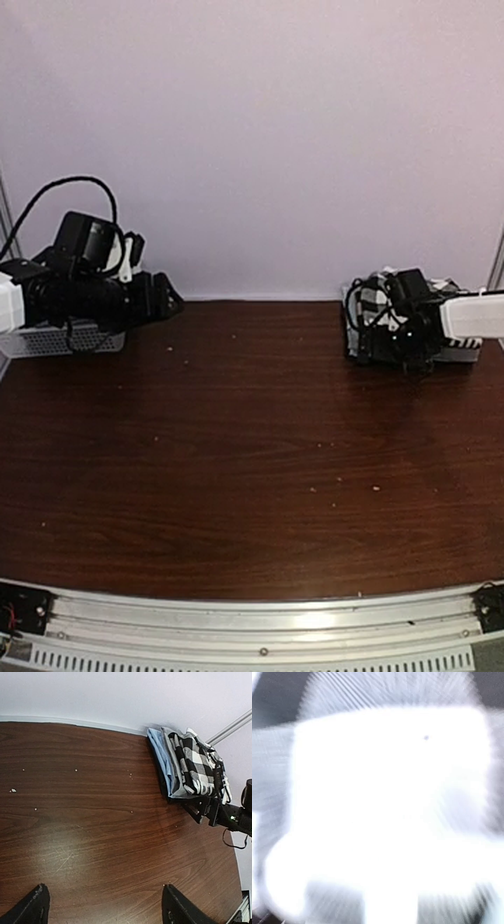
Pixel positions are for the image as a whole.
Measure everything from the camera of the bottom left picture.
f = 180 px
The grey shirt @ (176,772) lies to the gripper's right.
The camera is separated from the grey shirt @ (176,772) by 0.429 m.
